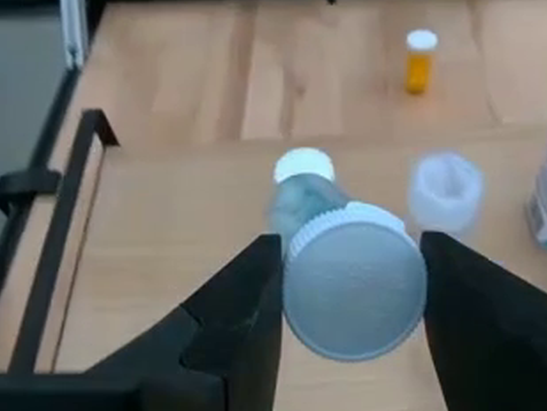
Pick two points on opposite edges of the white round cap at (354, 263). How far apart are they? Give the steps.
Actual size ≈ 2.7 cm
Opposite edges: (354, 202), (354, 360)
Apparent size = 360 - 202 = 158 px
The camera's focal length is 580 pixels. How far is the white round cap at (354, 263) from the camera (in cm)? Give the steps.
Depth = focal length × actual size / apparent size = 580 × 2.7 / 158 = 9.9 cm
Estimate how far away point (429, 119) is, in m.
0.530
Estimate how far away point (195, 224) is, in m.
0.313
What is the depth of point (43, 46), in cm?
187.6
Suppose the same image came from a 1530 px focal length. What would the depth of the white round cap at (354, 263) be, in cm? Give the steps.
Depth = focal length × actual size / apparent size = 1530 × 2.7 / 158 = 26.1 cm
